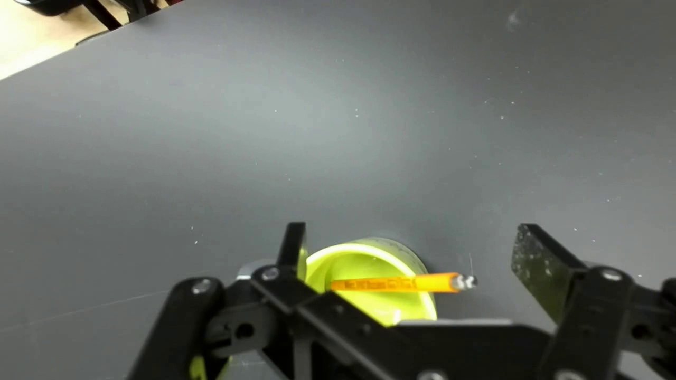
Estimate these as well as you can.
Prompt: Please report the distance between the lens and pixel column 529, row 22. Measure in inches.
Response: 11.3 in

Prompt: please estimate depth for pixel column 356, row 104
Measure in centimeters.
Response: 31.1 cm

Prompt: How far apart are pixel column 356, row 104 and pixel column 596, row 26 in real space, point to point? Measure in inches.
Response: 7.1 in

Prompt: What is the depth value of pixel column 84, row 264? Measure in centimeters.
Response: 35.7 cm

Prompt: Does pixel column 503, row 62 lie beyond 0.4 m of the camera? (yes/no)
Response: no

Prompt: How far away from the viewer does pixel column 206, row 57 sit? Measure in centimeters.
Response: 34.0 cm

